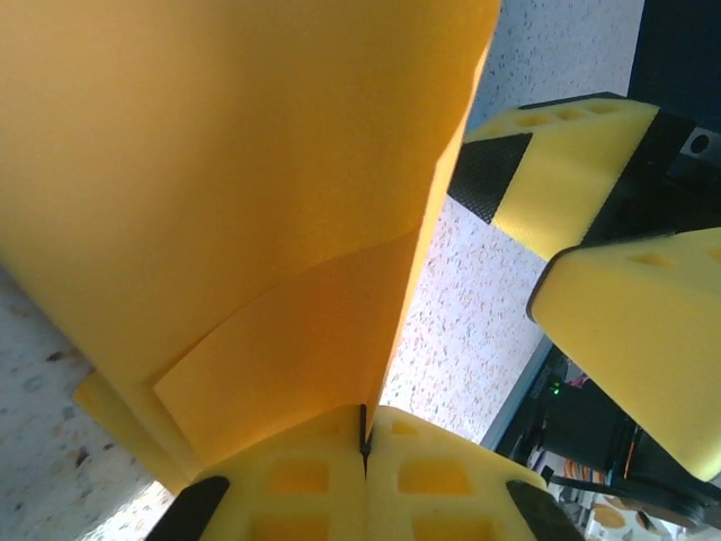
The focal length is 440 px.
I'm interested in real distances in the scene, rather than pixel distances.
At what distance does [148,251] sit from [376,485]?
51mm

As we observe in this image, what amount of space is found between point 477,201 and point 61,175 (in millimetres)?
107

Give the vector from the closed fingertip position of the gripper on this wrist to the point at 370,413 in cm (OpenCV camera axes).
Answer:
(0.1, -0.8, -1.1)

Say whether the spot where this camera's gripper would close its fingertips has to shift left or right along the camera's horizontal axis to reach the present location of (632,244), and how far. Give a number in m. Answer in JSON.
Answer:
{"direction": "right", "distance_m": 0.047}

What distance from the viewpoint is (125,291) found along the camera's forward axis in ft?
0.232

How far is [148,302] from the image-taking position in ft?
0.243

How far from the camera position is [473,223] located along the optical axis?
194 millimetres

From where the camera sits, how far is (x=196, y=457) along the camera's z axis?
89mm

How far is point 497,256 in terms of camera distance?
0.755ft

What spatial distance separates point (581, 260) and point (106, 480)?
0.092 m

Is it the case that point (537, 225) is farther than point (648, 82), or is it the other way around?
point (648, 82)

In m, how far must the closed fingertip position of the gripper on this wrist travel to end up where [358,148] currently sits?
0.061

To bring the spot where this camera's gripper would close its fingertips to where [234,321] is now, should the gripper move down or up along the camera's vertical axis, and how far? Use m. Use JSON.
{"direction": "up", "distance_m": 0.024}

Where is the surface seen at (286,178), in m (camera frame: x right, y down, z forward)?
(-0.015, -0.019, 0.089)

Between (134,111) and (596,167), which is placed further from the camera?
(596,167)

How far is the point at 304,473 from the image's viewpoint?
2.77 inches

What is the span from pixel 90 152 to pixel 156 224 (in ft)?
0.048

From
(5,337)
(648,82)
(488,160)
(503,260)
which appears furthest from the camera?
(648,82)

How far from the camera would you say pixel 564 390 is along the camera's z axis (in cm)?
37.8

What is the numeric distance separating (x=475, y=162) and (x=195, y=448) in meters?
0.102

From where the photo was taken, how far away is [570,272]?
0.242 feet

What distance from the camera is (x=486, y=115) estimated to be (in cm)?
17.9

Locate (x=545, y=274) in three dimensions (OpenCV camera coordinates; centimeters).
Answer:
(3.3, 0.1, 7.8)

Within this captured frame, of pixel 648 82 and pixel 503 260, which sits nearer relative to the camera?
pixel 503 260

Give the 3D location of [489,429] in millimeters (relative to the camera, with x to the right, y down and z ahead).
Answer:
(88, 110, 299)

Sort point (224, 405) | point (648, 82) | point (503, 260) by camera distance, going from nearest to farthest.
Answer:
1. point (224, 405)
2. point (503, 260)
3. point (648, 82)

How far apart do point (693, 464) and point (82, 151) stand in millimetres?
104
